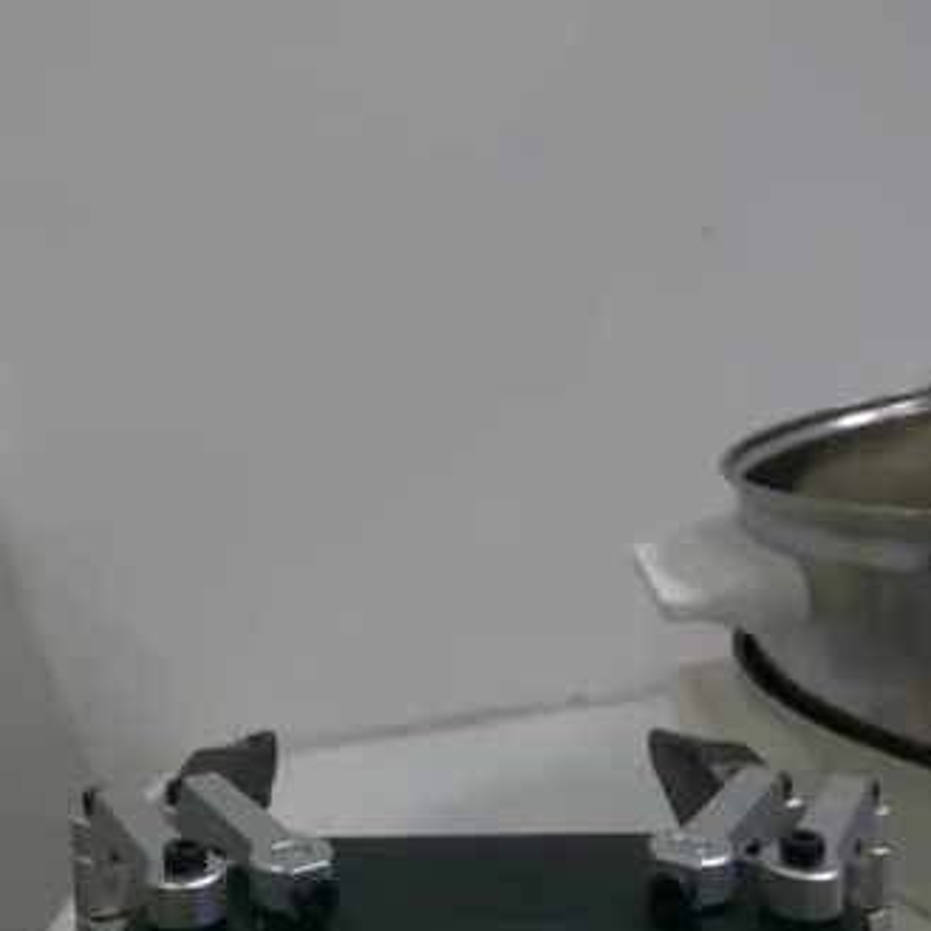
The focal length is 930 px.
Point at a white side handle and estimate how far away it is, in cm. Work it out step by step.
Location: (725, 581)
Edge pixels: (659, 603), (788, 560)
Size in the image = √((788 - 659)² + (603 - 560)²) = 136 px
Physical size ≈ 4.3 cm
Depth = focal length · physical size / size in the image = 930 · 4.3 / 136 = 29.4 cm
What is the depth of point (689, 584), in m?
0.309
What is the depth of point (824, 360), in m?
0.633
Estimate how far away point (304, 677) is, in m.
0.704
